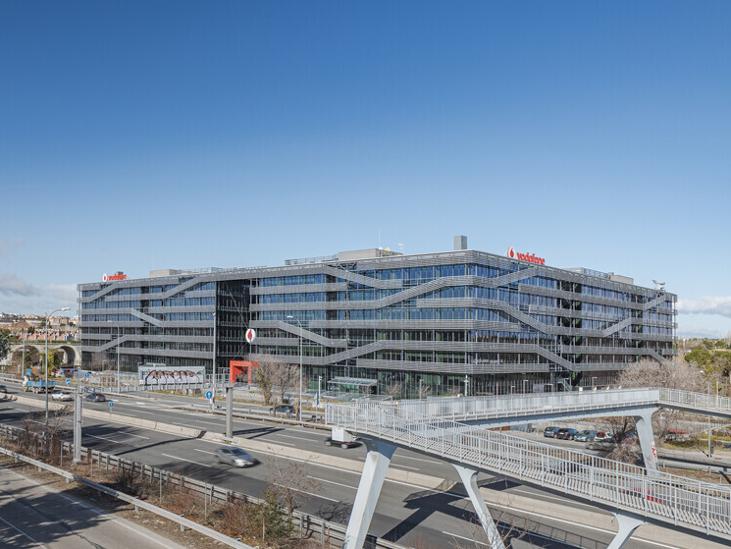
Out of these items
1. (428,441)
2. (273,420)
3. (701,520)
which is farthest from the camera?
(273,420)

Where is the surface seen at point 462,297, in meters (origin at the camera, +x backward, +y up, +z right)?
(-73.30, -2.82, 11.97)

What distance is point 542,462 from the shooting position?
2169 centimetres

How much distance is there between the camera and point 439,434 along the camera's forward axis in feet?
77.9

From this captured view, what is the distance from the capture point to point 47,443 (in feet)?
130

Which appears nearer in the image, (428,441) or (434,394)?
(428,441)

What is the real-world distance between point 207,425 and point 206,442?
844 cm

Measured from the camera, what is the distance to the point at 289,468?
34.9m

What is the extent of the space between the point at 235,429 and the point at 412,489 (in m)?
26.0

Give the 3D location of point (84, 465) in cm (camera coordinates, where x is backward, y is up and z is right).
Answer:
(-3756, -1177, -1730)

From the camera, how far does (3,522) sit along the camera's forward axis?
2534 centimetres

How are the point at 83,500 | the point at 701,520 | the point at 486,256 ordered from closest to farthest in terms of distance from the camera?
the point at 701,520, the point at 83,500, the point at 486,256

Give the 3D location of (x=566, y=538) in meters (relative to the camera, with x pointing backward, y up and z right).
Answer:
(-25.85, -11.51, 8.76)

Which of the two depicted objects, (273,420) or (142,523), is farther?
(273,420)

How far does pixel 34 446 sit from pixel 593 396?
35.3 metres

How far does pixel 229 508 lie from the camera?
2522cm

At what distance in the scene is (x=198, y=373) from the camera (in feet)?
196

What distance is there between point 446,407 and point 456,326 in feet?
153

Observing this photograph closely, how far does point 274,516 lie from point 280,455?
70.5 ft

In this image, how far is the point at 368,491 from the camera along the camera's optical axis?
75.9 ft

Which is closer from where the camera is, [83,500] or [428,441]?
[428,441]

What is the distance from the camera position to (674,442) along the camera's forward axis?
5870 centimetres

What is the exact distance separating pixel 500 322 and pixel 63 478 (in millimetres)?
54309
